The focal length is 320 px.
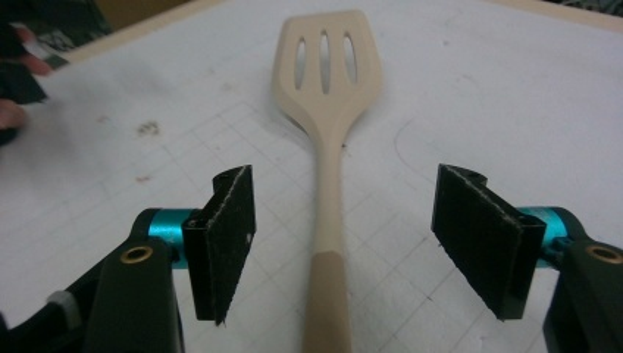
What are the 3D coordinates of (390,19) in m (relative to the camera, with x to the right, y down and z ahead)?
(0.079, -0.157, 0.321)

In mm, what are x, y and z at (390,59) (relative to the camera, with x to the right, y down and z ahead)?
(67, -100, 275)

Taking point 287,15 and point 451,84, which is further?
point 287,15

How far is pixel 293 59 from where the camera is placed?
231mm

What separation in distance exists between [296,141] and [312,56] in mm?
64

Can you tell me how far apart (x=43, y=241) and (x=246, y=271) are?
0.13m

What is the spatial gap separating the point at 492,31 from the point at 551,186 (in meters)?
0.17

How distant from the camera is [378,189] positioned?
7.40 inches

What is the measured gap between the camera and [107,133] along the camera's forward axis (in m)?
0.26

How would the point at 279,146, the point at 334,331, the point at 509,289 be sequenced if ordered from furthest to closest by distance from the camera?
the point at 279,146
the point at 334,331
the point at 509,289

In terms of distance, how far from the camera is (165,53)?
333 millimetres

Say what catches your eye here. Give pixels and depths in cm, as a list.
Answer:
- spatula (328, 158): 20.2 cm

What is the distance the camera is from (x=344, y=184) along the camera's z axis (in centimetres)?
19.3

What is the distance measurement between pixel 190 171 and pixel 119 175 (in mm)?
52

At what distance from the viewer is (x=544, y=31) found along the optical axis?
27.3cm

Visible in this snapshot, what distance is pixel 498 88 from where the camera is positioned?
0.23 m

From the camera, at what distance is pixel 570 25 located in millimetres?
274

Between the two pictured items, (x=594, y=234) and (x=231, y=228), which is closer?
(x=231, y=228)
